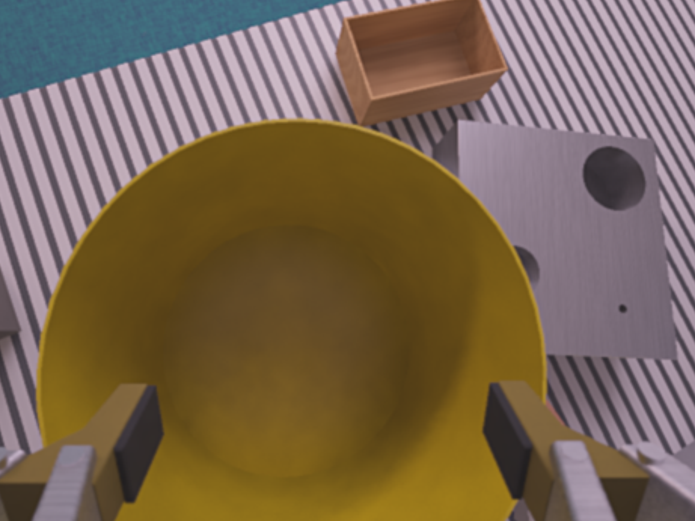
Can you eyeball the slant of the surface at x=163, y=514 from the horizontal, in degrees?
87
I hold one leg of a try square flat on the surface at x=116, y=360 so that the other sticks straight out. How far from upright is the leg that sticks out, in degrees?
87
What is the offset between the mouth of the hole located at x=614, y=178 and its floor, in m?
0.03
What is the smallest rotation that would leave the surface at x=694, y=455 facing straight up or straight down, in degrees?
90
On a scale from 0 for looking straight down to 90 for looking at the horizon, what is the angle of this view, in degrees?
13
